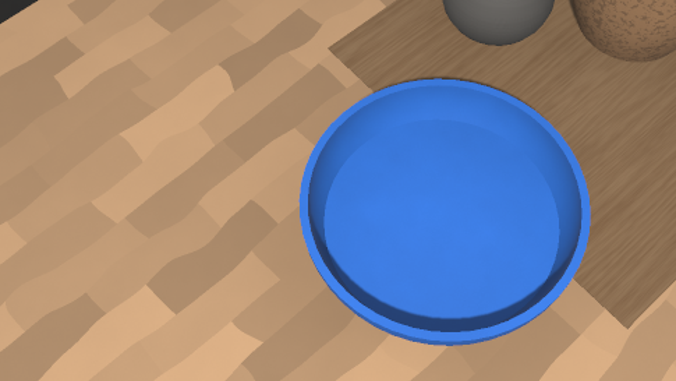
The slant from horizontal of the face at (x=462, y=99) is 77 deg.
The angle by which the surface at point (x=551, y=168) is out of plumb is 22 deg.
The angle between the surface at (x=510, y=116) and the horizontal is 77 deg.
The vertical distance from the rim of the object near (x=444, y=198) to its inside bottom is 1in.
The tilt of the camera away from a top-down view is 27 deg.
